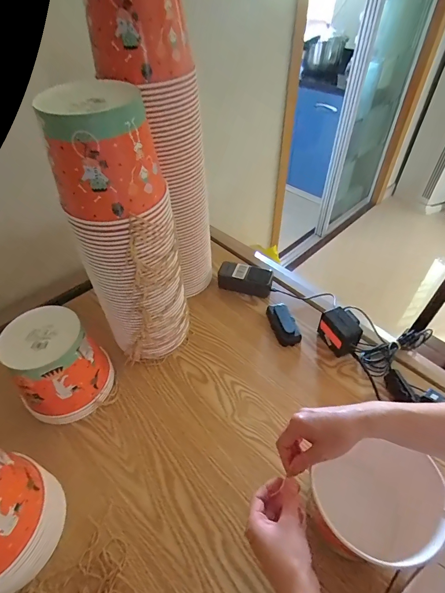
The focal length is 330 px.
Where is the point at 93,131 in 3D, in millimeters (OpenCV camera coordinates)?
(-149, -191, 384)

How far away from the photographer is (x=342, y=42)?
2035 mm

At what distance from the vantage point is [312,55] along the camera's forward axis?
2036mm

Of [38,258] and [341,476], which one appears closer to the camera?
[341,476]

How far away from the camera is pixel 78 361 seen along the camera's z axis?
55.5 centimetres

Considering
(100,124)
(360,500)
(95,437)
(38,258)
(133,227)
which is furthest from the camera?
(38,258)

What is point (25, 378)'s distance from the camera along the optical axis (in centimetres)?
51.9

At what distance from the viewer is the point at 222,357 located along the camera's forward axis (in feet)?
2.296

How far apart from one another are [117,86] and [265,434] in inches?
23.02

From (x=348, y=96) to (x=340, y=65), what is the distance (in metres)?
0.198

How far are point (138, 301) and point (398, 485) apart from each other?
51.4 centimetres

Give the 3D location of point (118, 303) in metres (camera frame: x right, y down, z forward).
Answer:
(-0.185, 0.013, 0.589)

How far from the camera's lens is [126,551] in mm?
472

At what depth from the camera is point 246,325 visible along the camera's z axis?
2.487ft

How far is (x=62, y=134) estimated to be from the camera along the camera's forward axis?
38.6 cm

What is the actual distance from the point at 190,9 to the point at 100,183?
1226mm

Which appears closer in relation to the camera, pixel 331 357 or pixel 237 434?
pixel 237 434

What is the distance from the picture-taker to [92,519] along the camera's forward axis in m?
0.499

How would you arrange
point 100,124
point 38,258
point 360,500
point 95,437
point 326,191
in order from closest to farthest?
point 100,124
point 360,500
point 95,437
point 38,258
point 326,191

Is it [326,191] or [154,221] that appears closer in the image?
[154,221]

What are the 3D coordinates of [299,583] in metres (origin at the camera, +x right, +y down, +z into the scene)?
(0.074, 0.274, 0.316)

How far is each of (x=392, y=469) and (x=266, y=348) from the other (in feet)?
0.996

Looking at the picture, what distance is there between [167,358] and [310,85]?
2.015m
